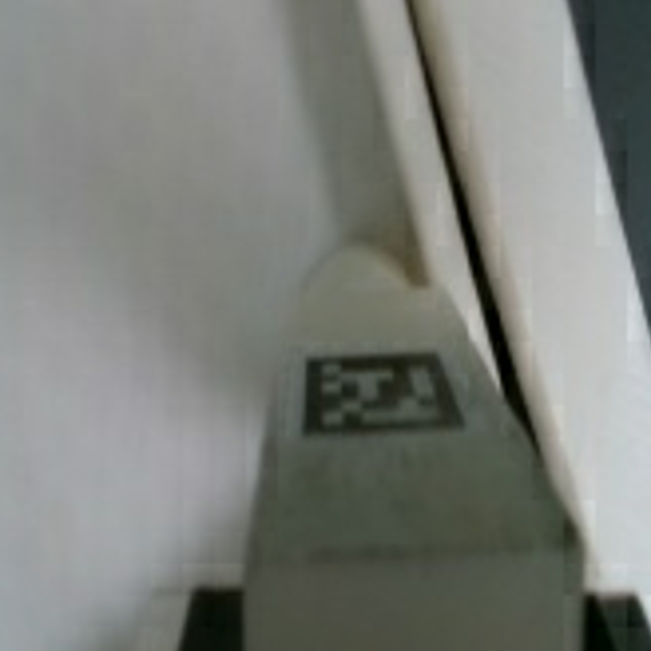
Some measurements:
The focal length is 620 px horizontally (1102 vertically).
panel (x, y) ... (x=97, y=263)
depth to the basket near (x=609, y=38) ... basket not visible
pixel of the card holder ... not in view
